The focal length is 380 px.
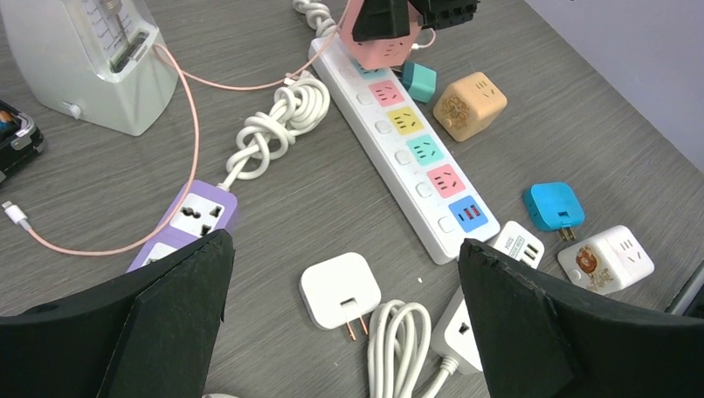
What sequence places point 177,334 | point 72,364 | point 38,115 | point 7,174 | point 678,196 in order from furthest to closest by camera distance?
1. point 678,196
2. point 38,115
3. point 7,174
4. point 177,334
5. point 72,364

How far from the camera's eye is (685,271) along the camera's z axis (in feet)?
1.543

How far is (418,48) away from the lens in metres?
0.537

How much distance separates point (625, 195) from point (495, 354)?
517 mm

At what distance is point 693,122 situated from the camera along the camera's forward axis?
602 mm

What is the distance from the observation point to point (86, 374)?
6.6cm

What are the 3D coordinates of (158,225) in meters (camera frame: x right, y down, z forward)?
(-0.156, 0.021, 0.304)

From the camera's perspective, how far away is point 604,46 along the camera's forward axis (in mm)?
642

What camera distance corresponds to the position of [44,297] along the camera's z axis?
11.34 inches

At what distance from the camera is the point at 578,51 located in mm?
672

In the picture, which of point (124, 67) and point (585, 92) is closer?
point (124, 67)

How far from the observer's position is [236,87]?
420 mm

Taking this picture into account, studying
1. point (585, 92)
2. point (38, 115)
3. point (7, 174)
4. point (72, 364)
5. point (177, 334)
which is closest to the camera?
point (72, 364)

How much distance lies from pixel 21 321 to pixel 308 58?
443mm

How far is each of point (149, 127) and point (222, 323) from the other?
0.683 ft

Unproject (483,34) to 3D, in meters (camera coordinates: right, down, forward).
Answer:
(0.209, -0.262, 0.596)

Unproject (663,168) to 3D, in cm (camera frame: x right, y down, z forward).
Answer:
(46.6, -4.6, 55.6)

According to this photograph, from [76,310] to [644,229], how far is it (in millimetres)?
600

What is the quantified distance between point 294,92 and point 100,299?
33.0 cm

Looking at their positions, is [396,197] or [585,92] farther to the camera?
[585,92]

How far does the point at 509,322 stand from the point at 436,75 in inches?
17.03

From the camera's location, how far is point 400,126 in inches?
16.51

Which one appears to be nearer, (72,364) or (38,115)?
(72,364)
